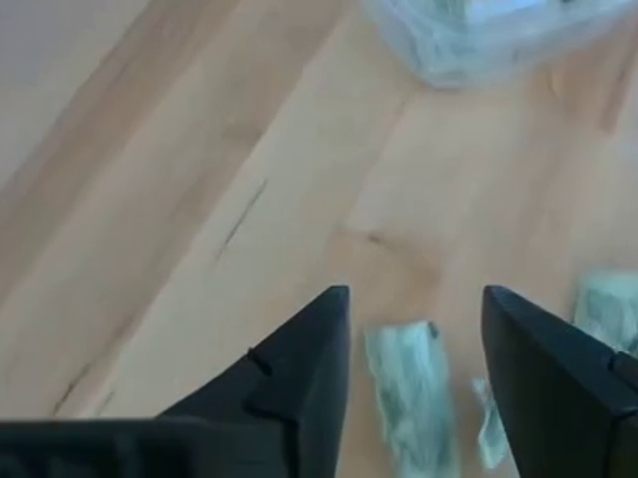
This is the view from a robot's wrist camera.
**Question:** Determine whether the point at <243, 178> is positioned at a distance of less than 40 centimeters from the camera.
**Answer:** yes

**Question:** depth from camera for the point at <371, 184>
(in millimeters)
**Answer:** It's roughly 210 millimeters from the lens.

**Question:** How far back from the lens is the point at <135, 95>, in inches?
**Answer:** The camera is 9 inches from the point at <135, 95>.

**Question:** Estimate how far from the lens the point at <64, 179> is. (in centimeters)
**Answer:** It's roughly 21 centimeters from the lens.

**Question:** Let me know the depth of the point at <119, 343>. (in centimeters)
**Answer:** I'd say 19 centimeters.

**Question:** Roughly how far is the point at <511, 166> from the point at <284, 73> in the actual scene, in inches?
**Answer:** About 4 inches.

